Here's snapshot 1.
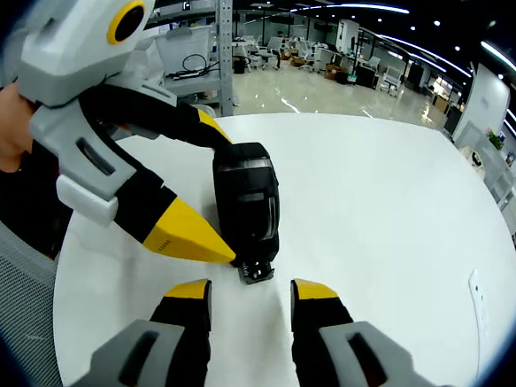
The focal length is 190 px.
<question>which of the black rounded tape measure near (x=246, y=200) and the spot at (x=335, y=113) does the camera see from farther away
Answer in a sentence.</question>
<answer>The farther one is the spot at (x=335, y=113).</answer>
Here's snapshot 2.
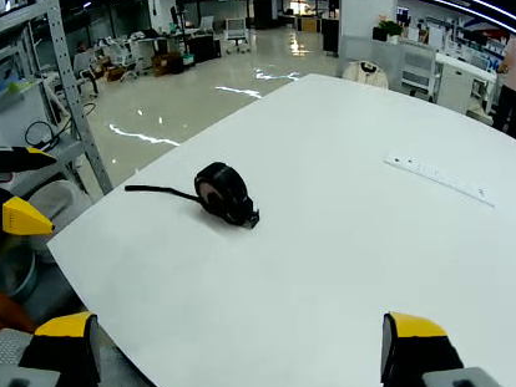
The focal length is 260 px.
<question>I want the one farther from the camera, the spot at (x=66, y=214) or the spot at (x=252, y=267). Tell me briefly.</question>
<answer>the spot at (x=66, y=214)</answer>
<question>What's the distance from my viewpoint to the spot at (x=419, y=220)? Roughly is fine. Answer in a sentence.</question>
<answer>The camera is 0.40 m from the spot at (x=419, y=220).</answer>
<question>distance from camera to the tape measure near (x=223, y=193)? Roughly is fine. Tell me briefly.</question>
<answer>Approximately 0.38 m.</answer>
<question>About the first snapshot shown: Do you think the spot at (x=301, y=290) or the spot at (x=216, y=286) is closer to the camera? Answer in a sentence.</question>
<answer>The nearer one is the spot at (x=301, y=290).</answer>
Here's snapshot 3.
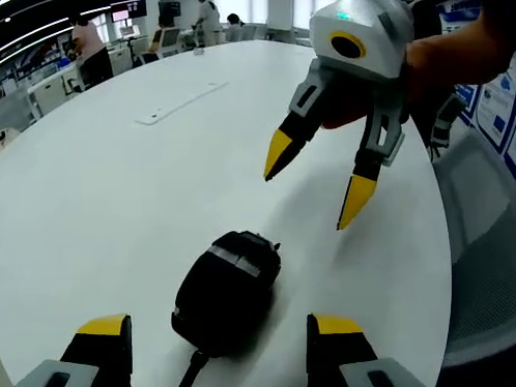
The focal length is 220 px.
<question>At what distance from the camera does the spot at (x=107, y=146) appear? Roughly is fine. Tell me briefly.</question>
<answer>Somewhere near 0.33 m.</answer>
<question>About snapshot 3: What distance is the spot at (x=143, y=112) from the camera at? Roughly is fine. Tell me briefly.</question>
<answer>Depth: 0.43 m.</answer>
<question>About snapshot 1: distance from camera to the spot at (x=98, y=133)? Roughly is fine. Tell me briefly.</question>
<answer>Close to 0.06 m.</answer>
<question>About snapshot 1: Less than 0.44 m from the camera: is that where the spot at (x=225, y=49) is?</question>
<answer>No.</answer>
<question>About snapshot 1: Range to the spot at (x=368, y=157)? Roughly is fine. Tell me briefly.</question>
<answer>0.29 m, roughly.</answer>
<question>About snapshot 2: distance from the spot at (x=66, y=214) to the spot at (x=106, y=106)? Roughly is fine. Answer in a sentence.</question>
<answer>It comes to 3.01 m.</answer>
